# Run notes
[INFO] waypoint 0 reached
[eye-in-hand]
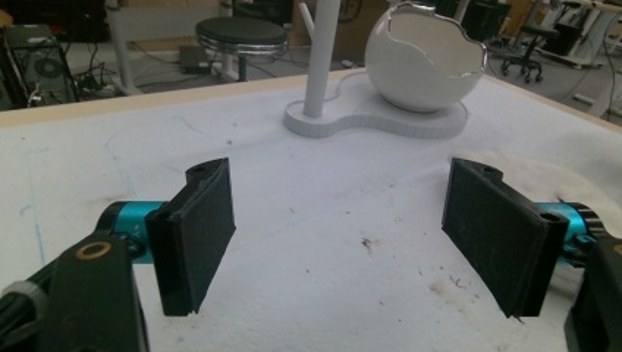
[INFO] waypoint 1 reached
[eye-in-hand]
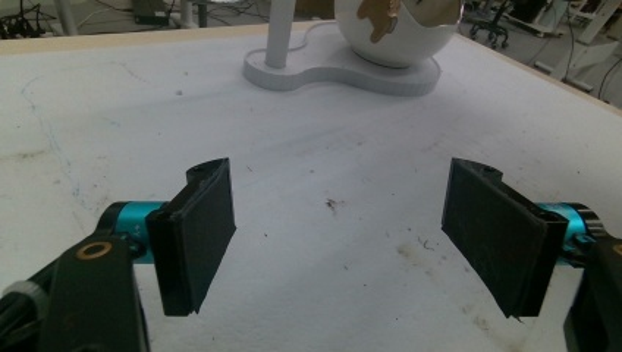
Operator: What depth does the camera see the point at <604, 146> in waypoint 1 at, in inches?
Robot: 14.4 inches
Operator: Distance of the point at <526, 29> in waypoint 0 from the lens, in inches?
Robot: 108.8 inches
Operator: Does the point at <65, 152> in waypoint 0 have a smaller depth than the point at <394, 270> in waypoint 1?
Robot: nope
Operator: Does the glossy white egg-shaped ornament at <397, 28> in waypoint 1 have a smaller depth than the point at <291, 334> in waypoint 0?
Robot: nope
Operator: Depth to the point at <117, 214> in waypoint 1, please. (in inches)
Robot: 3.0 inches
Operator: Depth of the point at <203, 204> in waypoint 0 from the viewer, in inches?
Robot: 3.2 inches
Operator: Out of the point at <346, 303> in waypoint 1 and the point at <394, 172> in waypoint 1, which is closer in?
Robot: the point at <346, 303> in waypoint 1
